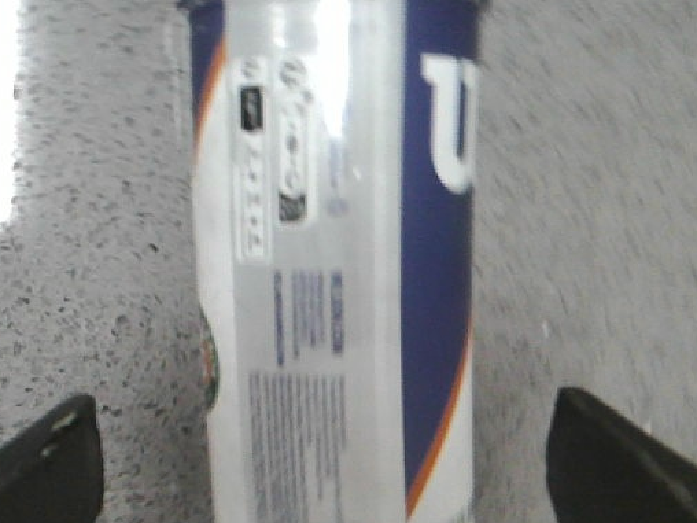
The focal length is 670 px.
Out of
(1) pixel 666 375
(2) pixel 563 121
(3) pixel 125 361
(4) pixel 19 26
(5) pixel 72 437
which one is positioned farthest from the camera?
(1) pixel 666 375

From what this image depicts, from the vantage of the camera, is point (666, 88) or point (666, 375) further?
point (666, 375)

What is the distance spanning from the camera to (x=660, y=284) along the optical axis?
0.876 ft

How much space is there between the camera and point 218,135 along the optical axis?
99 millimetres

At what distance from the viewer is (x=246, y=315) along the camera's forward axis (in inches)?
4.05

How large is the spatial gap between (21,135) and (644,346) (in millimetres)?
233

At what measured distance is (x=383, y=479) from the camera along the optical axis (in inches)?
4.14

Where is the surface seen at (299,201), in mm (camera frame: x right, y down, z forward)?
(-7, -9, 96)

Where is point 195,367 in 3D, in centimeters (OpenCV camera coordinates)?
(-4.9, 3.4, 21.6)

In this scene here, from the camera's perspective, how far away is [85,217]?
0.653 feet

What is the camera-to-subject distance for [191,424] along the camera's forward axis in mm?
219

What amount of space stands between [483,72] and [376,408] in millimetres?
160

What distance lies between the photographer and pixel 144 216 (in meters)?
0.204

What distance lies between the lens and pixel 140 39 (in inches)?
7.72

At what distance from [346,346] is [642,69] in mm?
201

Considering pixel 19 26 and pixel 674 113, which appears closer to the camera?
pixel 19 26

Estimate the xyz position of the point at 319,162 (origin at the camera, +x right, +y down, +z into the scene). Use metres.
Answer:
(-0.004, -0.014, 0.095)

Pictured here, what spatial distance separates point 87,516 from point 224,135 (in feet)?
0.204

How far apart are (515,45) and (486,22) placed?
1.3cm

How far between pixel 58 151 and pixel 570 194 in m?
0.173

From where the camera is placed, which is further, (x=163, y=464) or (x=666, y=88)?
(x=666, y=88)

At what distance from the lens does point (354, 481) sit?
0.105 m

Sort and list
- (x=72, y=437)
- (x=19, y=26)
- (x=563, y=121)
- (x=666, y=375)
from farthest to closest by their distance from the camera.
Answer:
(x=666, y=375) > (x=563, y=121) > (x=19, y=26) > (x=72, y=437)
